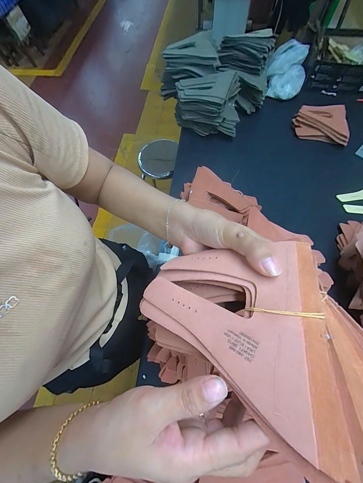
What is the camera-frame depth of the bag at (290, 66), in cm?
81.5
